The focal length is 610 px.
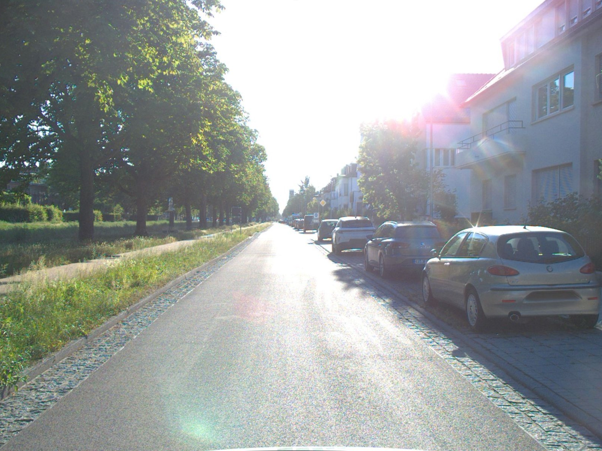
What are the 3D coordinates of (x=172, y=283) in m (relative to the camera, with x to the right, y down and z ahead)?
(-2.85, 1.23, 13.47)

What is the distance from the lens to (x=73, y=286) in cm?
1011

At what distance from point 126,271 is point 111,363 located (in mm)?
6818

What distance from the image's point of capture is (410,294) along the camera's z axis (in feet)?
39.3

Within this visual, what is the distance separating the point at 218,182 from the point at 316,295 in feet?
141

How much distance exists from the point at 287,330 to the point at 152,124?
1613cm

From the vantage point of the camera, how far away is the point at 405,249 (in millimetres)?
14985

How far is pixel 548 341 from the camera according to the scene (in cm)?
750

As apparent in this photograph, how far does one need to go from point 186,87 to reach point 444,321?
68.8 ft

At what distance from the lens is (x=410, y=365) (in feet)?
21.1

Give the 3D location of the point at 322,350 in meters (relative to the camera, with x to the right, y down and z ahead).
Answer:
(0.25, 1.39, 7.14)

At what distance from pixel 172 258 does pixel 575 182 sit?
1318cm

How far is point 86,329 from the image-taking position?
7.68 meters

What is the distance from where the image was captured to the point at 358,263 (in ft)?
69.0

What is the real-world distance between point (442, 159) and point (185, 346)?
3587 cm

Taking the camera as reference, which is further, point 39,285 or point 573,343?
point 39,285

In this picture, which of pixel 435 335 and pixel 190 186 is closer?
pixel 435 335

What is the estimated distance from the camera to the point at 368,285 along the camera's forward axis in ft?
46.5

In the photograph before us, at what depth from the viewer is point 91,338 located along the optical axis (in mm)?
7714

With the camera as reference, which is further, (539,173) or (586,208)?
(539,173)

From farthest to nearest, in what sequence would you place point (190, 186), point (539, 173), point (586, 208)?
point (190, 186)
point (539, 173)
point (586, 208)

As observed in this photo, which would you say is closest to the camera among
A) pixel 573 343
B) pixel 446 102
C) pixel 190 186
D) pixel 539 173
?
pixel 573 343

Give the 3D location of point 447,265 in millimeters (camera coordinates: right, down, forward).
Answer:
(2379, 626, 9935)
